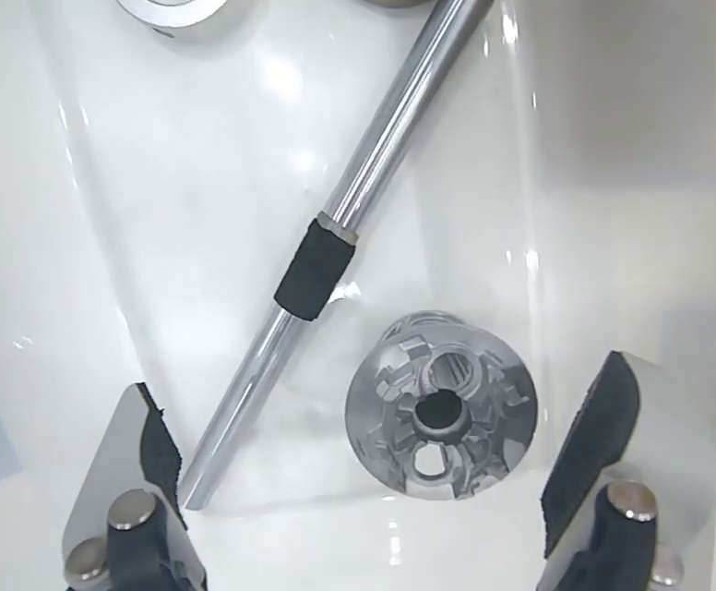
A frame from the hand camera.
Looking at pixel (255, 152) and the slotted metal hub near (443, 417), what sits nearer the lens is the slotted metal hub near (443, 417).
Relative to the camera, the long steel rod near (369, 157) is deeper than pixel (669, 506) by 10.0 cm.
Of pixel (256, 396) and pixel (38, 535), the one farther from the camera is pixel (38, 535).
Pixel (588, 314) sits 17.5 cm from the camera.
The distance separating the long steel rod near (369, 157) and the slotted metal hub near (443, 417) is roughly 9.9 cm.
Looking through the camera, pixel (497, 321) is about 18.4 cm away.
